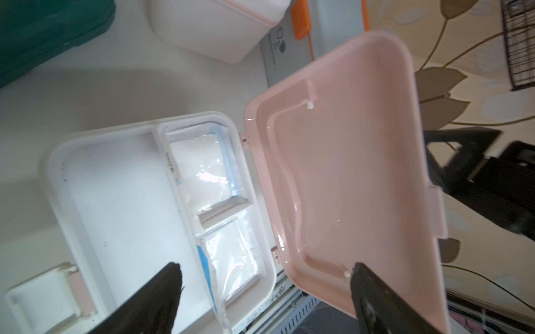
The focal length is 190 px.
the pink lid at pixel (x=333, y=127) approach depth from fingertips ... 9 cm
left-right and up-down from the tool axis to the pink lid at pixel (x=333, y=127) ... Right: 6 cm and up: 4 cm
